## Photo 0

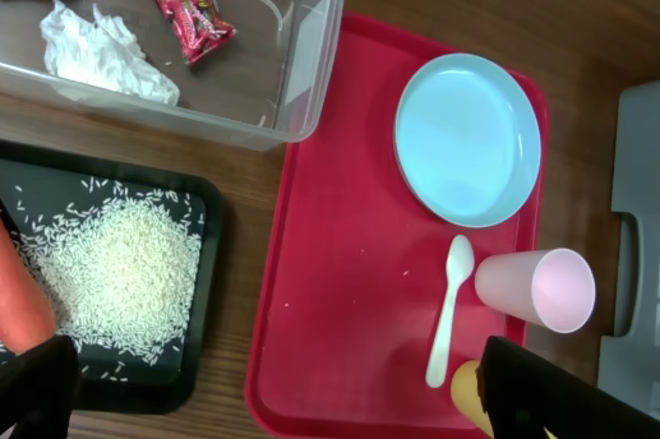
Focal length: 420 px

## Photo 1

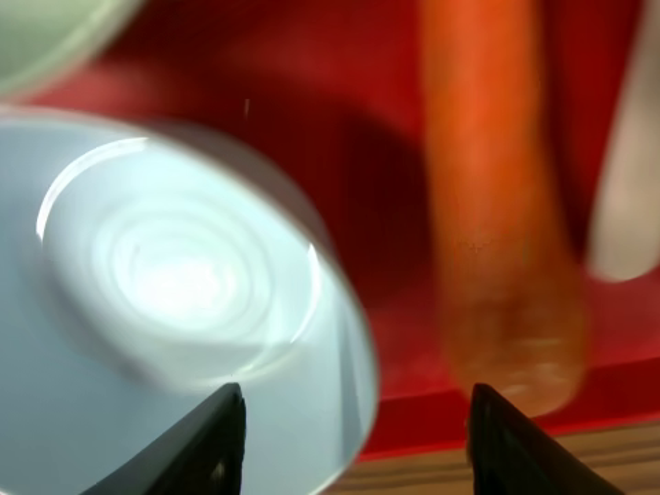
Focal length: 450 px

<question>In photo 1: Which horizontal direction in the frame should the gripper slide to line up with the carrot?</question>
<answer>right</answer>
